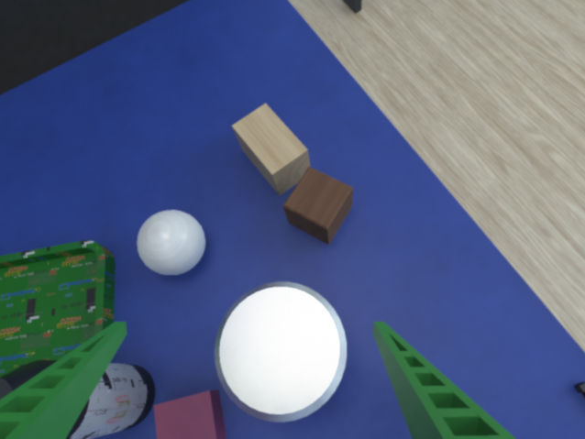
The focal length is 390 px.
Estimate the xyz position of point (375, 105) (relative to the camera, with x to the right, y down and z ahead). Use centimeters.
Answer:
(8.4, -11.5, 39.5)

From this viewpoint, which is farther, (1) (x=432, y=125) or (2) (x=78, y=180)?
(1) (x=432, y=125)

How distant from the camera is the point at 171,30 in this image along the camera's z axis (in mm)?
468

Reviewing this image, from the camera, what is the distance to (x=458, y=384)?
29.4 centimetres

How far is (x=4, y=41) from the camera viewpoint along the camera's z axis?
493mm

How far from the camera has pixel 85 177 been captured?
40.4 cm

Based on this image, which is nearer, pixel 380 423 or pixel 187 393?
pixel 380 423

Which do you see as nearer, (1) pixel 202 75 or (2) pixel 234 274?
(2) pixel 234 274

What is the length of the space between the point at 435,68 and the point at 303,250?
4.480ft

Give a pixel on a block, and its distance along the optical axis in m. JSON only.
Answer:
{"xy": [191, 417], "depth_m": 0.286}

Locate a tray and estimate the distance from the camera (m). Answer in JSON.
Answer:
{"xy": [53, 301], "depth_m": 0.354}

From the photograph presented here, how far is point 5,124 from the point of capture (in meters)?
0.445

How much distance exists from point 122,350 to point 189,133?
0.219 metres

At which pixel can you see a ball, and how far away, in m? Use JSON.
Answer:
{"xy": [171, 242], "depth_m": 0.308}

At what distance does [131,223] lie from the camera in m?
0.378

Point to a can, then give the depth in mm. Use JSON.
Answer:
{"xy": [281, 351], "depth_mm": 212}

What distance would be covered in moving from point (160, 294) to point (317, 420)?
0.169 meters

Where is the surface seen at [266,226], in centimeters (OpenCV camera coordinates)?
(-2.4, 0.7, 36.0)

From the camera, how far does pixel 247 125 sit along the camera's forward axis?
0.353 meters

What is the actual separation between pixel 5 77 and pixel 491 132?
1.341 metres

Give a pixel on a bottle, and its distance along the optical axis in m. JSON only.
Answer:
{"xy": [108, 401], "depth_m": 0.254}

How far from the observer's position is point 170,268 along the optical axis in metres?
0.315
